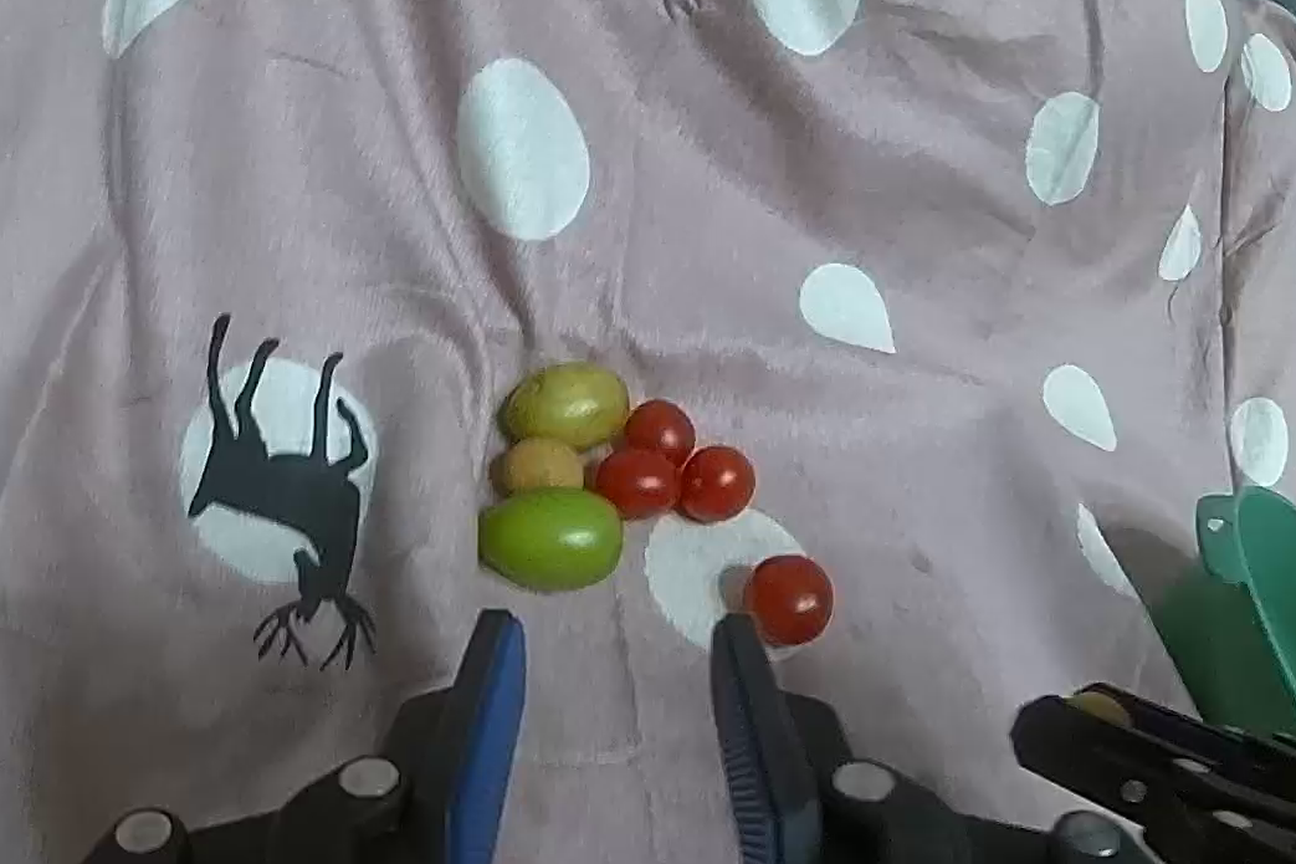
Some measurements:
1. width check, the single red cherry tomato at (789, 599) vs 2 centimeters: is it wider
Yes.
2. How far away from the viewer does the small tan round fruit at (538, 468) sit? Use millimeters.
~253 millimeters.
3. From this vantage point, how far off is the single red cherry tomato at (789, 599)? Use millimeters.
~243 millimeters.
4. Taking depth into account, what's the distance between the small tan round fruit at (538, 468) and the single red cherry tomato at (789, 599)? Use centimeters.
~9.4 centimeters.
